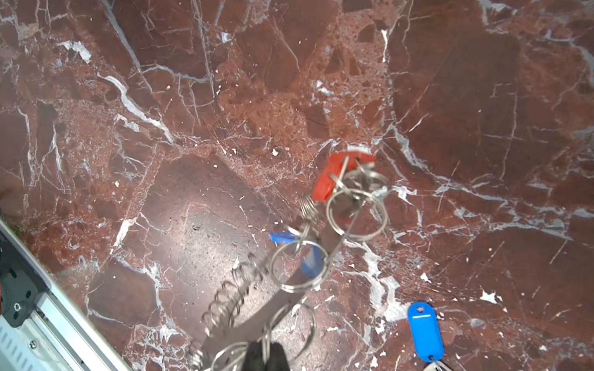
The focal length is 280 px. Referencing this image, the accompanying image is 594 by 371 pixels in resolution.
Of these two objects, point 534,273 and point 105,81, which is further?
point 105,81

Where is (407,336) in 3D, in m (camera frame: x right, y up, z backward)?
(0.097, -0.127, -0.261)

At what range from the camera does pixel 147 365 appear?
29.3 centimetres

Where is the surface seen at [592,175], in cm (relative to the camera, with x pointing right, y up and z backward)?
(22.4, 0.7, -24.7)

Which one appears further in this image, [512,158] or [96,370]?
[96,370]

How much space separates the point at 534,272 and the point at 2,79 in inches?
24.22

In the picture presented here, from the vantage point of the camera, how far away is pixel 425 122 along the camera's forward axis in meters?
0.262

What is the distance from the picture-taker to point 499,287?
0.832 ft

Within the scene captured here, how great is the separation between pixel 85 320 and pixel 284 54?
367 mm

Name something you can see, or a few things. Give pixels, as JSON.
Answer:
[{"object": "keyring", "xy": [257, 317]}]

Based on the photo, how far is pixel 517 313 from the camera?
0.825 feet

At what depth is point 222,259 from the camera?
283 mm

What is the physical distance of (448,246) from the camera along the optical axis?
25.8cm

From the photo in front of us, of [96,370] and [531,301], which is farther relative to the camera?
[96,370]

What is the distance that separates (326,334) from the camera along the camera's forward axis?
27.0cm

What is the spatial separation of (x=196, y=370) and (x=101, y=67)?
0.341m

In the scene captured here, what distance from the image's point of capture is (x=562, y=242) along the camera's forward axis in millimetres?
249

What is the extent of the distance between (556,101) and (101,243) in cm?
45.4
